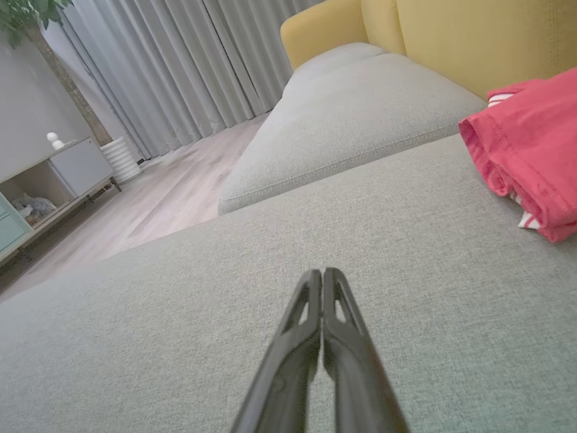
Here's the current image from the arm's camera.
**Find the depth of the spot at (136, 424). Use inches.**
8.1 in

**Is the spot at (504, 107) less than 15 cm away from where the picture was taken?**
No

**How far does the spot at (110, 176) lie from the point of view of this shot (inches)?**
120.1 in

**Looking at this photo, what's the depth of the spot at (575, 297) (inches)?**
6.2 in

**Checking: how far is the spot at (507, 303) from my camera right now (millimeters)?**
170 mm

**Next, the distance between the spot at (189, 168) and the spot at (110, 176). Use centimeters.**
77.5 cm

